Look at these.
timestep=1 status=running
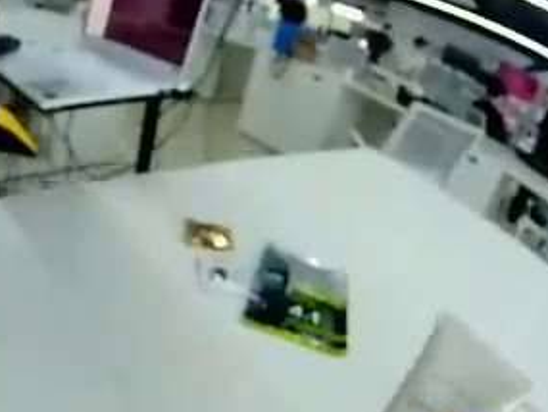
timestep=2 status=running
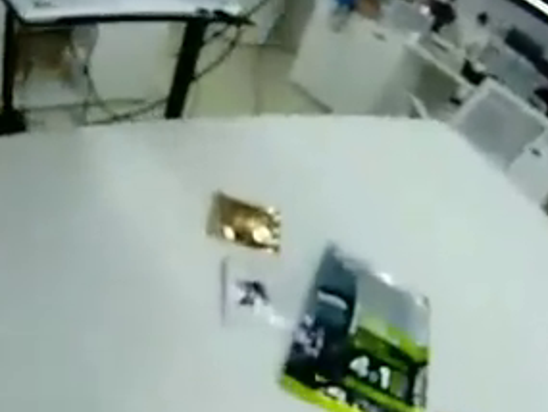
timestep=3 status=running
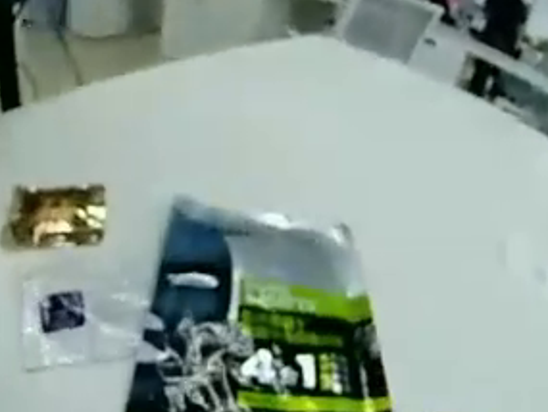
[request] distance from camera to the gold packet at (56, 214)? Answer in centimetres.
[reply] approximately 22.3 cm
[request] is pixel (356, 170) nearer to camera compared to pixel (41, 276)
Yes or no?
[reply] no
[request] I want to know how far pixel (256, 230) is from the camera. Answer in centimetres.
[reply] approximately 25.0 cm
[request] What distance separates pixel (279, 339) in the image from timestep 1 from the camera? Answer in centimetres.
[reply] approximately 39.2 cm
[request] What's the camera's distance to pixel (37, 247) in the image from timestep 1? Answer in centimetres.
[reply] approximately 38.5 cm
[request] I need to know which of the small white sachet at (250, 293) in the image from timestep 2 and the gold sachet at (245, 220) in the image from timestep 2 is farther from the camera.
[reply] the gold sachet
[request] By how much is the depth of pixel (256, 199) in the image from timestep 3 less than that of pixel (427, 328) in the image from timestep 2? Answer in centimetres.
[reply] 5.4 cm
